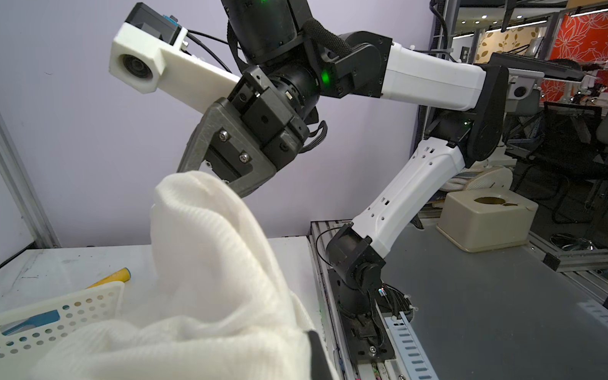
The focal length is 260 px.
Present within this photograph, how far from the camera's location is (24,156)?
23.73 inches

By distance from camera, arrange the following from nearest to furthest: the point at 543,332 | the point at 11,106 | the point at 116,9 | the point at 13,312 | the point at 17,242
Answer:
the point at 13,312 < the point at 543,332 < the point at 116,9 < the point at 11,106 < the point at 17,242

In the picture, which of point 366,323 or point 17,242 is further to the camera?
point 17,242

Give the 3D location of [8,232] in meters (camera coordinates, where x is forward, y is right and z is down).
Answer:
(0.599, -0.700, 0.095)

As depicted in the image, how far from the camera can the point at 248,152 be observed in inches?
8.05

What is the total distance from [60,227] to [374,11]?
936 mm

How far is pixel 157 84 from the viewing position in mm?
221

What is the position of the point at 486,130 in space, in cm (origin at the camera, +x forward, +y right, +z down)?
(37.6, 26.2, -8.0)

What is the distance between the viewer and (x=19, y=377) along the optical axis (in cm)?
35.9

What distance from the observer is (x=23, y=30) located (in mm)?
514

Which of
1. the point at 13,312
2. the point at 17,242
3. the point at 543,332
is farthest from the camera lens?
the point at 17,242

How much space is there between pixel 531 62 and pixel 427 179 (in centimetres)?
33.8

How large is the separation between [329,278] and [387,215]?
0.739 ft

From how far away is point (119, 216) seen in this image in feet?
2.259

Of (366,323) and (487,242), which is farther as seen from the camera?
(487,242)

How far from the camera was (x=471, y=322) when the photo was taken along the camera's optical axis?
45.8 cm

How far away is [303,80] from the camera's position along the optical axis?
252 mm

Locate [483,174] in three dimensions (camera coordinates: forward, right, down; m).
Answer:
(0.717, 0.495, -0.039)

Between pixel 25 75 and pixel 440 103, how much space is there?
800 millimetres

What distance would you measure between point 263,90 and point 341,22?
19.24 inches

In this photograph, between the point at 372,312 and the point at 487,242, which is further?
the point at 487,242

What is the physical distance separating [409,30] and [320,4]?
21.3 centimetres

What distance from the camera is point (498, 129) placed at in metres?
0.385
